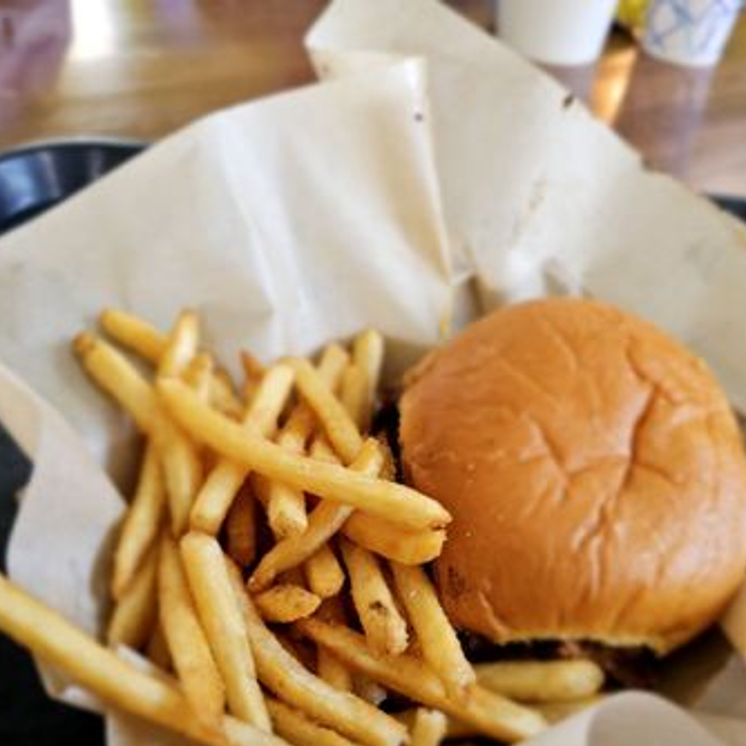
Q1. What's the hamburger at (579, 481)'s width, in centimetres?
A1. 9.4 centimetres.

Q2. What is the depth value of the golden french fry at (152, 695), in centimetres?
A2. 30.8 centimetres.

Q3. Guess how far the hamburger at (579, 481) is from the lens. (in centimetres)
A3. 26.9 centimetres.

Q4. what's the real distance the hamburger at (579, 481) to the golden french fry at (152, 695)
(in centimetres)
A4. 12.9 centimetres.

